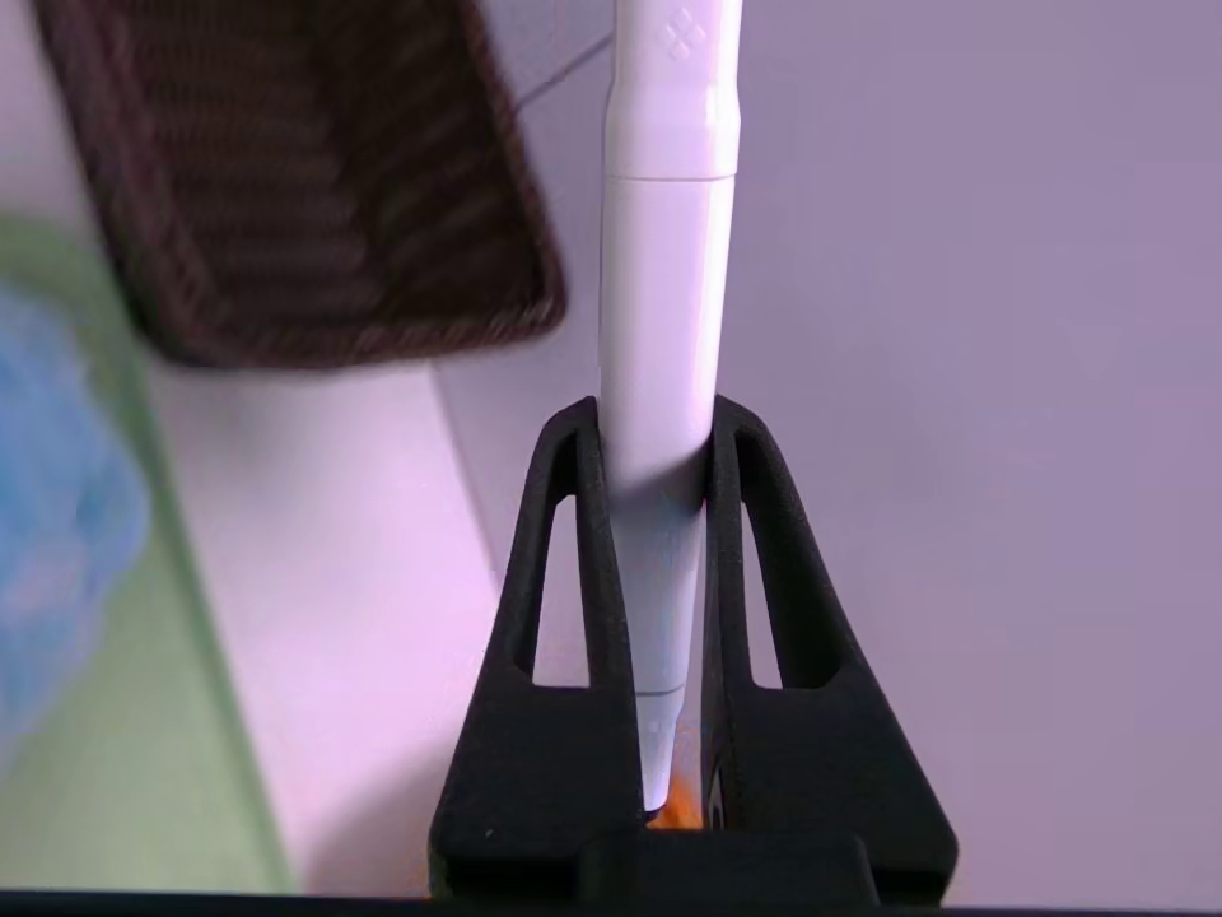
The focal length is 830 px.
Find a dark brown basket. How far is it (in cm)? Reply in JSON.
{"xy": [325, 227], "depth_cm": 41.6}
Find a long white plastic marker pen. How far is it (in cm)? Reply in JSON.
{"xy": [675, 106], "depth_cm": 9.3}
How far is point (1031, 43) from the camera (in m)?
0.273
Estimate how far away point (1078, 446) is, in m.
0.285
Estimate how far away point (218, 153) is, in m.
0.382
